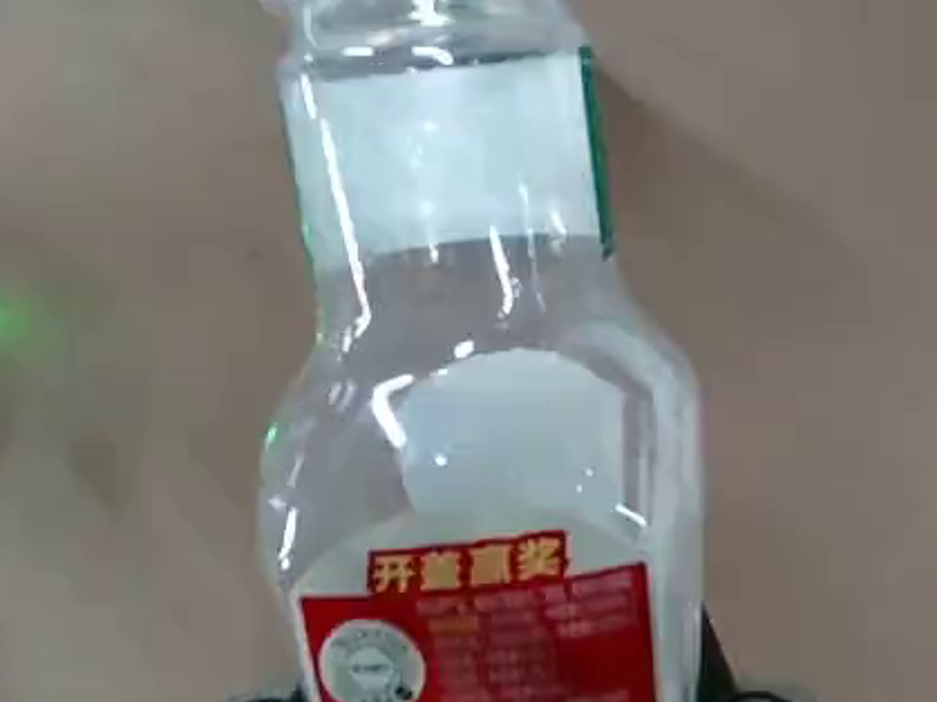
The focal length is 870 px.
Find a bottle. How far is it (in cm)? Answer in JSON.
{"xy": [479, 504], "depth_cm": 9.9}
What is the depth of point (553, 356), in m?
0.105
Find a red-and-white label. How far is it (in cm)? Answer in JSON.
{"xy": [488, 671], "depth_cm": 10.0}
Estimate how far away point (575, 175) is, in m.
0.107
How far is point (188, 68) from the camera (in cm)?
86.3
